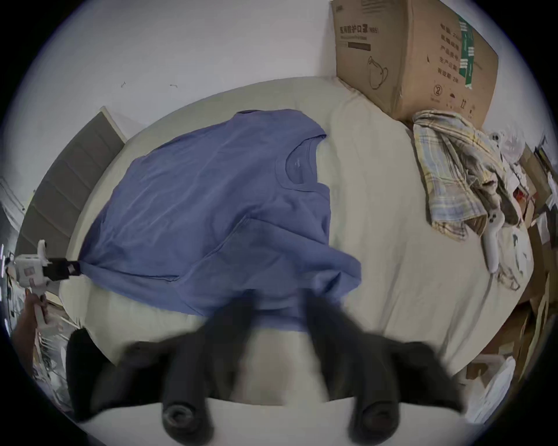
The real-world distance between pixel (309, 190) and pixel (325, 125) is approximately 21.4 cm.
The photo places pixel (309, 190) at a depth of 24.5 cm.
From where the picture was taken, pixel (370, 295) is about 16.3 cm away.
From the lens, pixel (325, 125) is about 33.8 cm away.
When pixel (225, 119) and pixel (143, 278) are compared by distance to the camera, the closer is pixel (143, 278).
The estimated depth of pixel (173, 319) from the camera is 17.8 cm.
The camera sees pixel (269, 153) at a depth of 29.1 cm.
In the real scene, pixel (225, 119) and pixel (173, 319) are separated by 54.3 cm, point to point.
